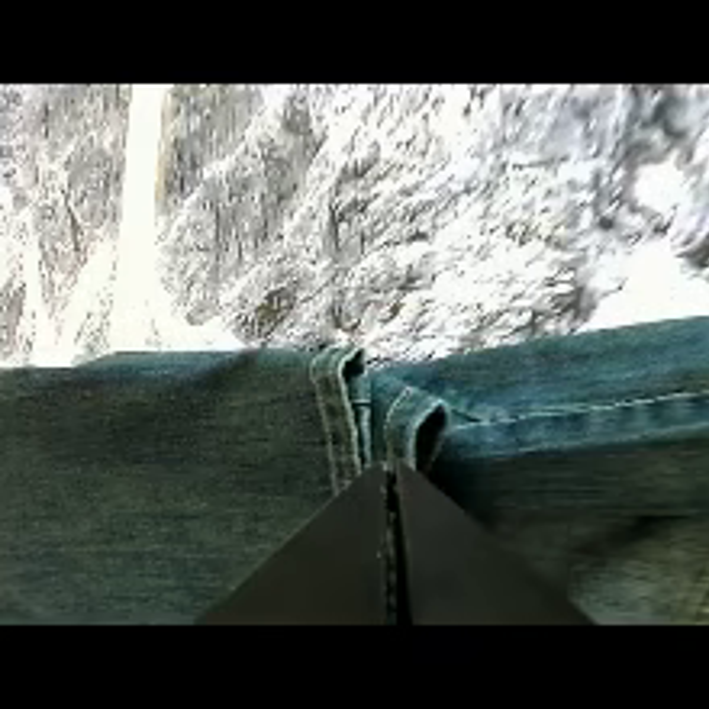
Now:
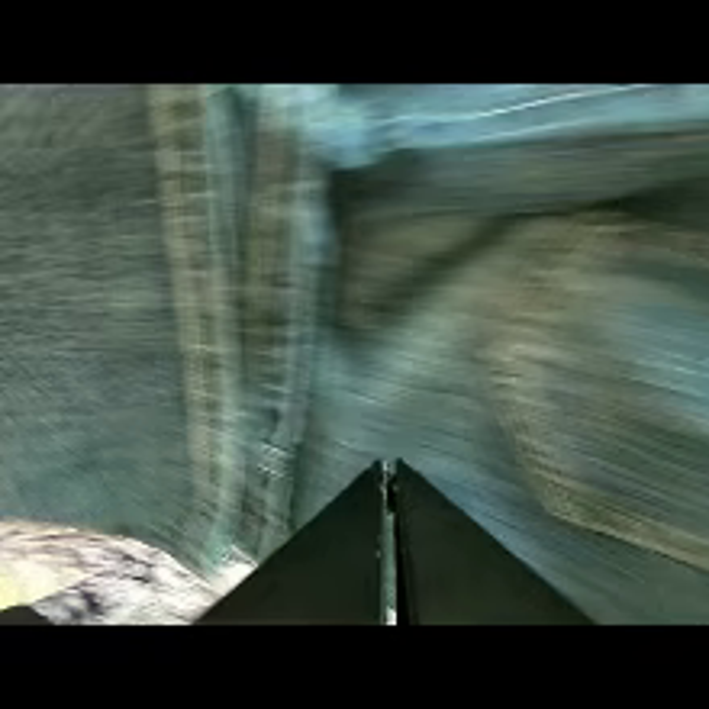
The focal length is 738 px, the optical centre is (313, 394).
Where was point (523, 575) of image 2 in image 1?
on the gripper
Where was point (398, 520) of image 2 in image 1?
on the gripper
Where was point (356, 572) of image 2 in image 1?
on the gripper
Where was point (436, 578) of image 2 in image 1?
on the gripper
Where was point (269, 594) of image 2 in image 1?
on the gripper
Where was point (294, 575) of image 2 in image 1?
on the gripper
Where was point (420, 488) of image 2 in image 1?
on the gripper
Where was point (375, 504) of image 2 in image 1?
on the gripper
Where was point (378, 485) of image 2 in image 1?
on the gripper
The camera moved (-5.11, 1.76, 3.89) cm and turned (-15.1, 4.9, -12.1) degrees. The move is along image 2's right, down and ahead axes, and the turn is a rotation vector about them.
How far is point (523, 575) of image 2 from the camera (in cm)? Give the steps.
In image 1: it moves with the camera, so can't triangulate
Depth by eye ≈ 10.8 cm
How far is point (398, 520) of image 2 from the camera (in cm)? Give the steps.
In image 1: it moves with the camera, so can't triangulate
Depth by eye ≈ 13.9 cm
